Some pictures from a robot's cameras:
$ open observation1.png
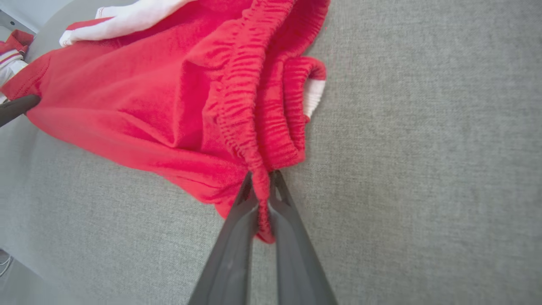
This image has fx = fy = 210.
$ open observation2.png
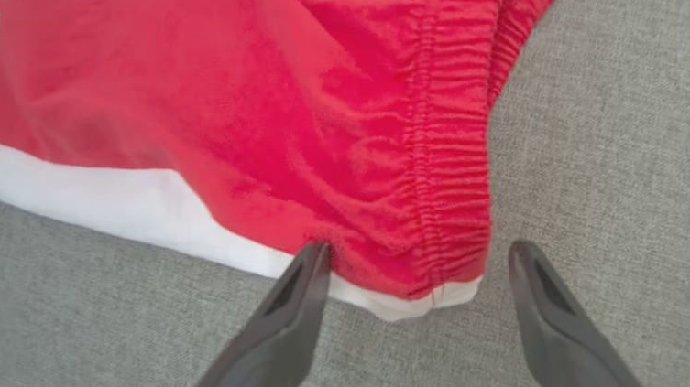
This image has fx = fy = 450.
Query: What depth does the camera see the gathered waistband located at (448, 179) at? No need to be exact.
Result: Approximately 0.10 m.
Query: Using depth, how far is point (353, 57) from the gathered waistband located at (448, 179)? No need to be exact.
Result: 0.04 m
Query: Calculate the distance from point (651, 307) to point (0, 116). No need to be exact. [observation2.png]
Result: It comes to 0.22 m.
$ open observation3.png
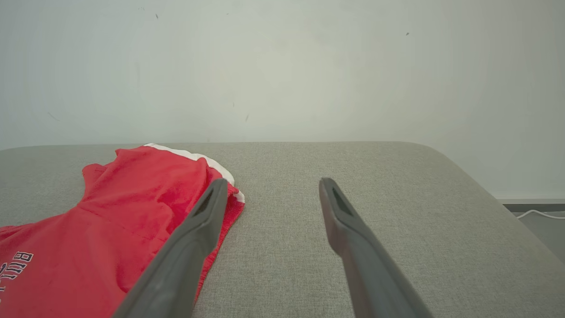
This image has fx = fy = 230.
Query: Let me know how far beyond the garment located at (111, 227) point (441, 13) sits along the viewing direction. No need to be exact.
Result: 0.24 m farther.
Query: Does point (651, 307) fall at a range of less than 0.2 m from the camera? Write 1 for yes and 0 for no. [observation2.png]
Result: 1
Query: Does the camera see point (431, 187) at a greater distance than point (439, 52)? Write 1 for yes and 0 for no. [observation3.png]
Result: 0
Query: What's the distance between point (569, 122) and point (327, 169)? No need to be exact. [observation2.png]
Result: Roughly 0.07 m in a straight line.
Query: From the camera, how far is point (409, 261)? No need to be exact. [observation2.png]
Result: It's 0.10 m away.
